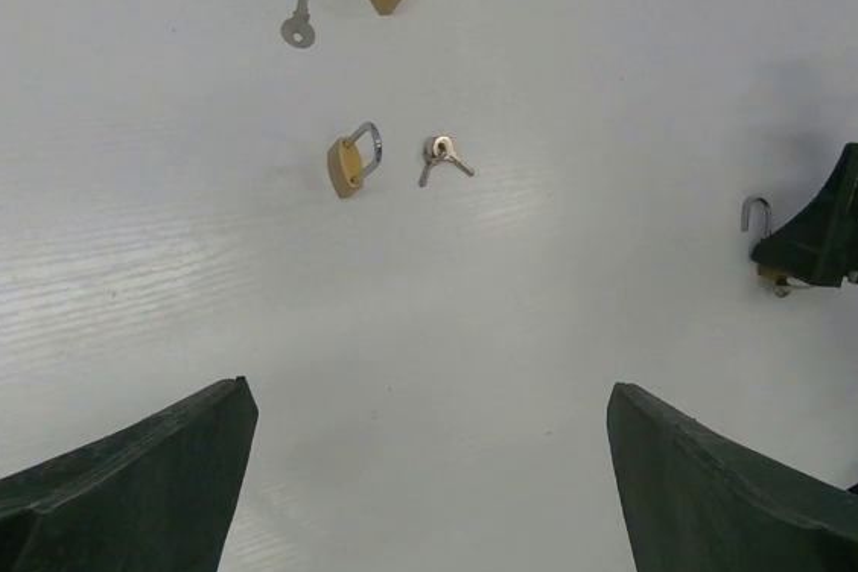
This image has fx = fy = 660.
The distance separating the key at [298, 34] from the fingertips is 316 mm.
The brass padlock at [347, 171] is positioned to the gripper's left.
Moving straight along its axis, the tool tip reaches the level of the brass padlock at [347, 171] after 218 mm.
